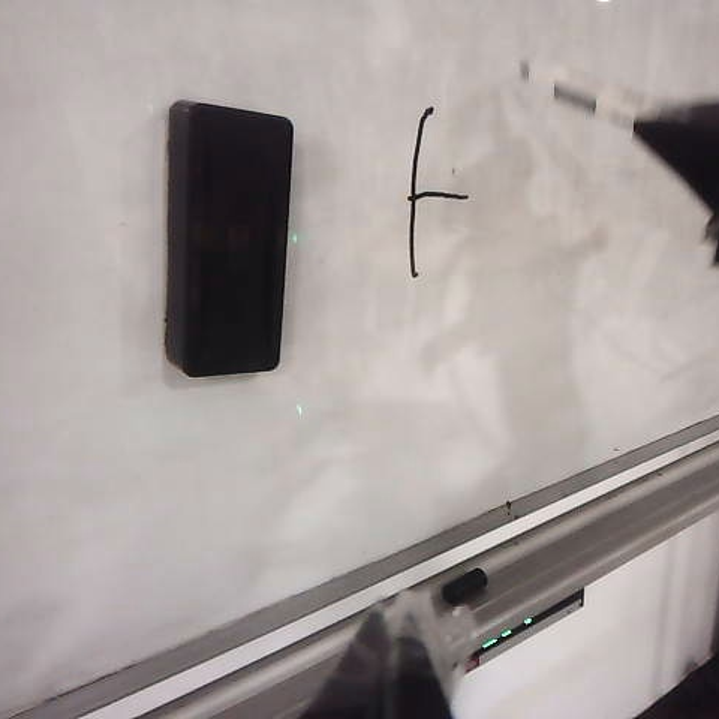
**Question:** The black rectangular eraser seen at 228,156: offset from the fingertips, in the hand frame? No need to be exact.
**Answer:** Left: 9 centimeters, up: 1 centimeter, forward: 25 centimeters.

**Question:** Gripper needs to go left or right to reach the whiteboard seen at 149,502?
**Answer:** Left.

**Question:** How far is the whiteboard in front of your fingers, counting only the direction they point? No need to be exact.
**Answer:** 21 centimeters.

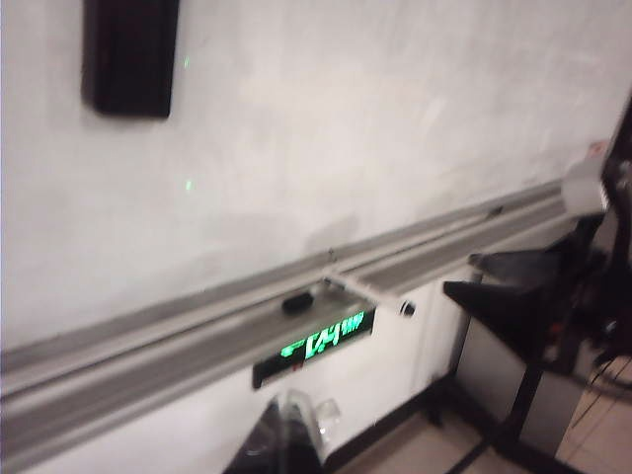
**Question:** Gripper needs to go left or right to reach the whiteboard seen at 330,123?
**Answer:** Right.

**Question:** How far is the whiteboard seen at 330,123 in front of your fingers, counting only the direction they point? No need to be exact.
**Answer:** 38 centimeters.

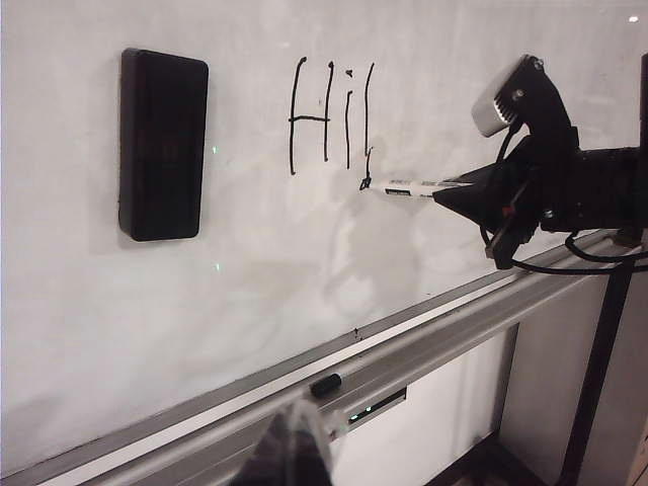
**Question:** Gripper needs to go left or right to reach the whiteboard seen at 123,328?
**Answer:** Left.

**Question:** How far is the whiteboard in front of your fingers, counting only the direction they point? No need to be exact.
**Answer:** 22 centimeters.

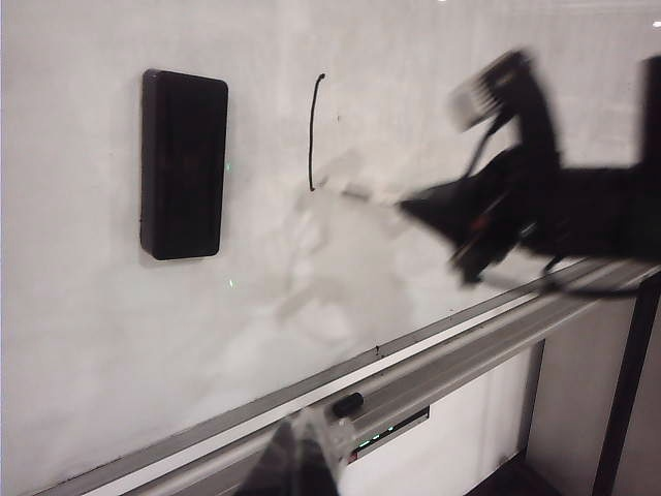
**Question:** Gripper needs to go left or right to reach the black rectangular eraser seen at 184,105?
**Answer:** Left.

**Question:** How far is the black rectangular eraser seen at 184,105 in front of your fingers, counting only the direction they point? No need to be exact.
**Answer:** 25 centimeters.

